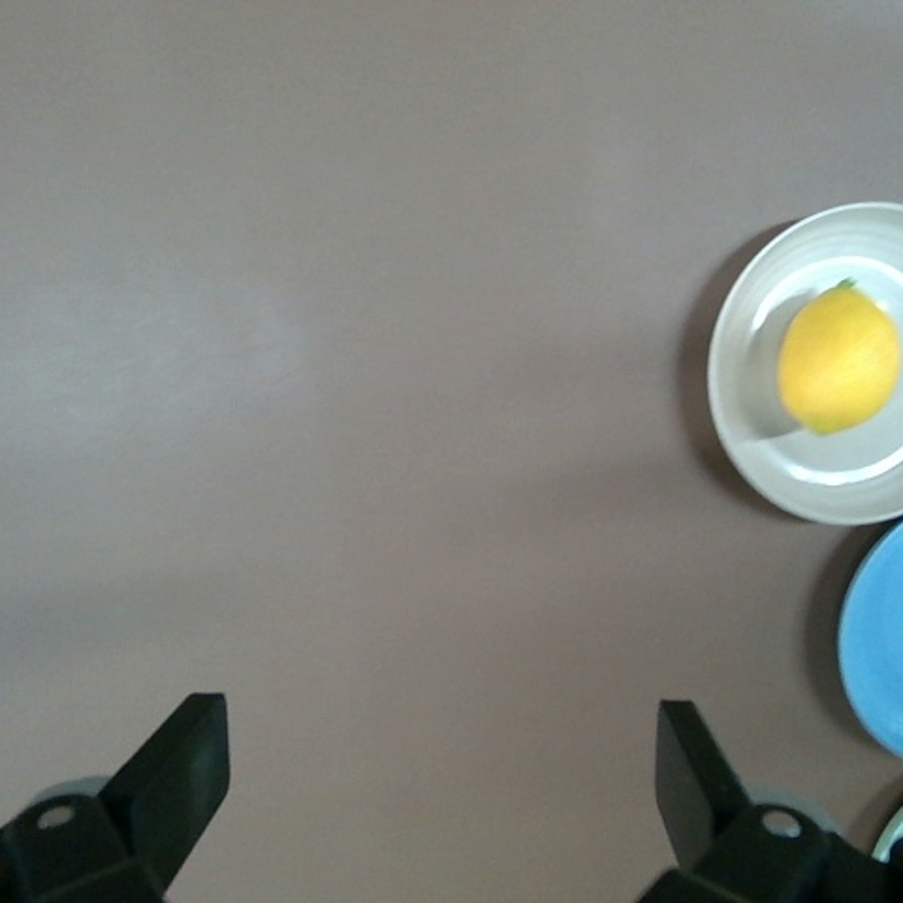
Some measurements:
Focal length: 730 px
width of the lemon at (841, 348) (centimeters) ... 7.5
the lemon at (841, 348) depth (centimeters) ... 40.7
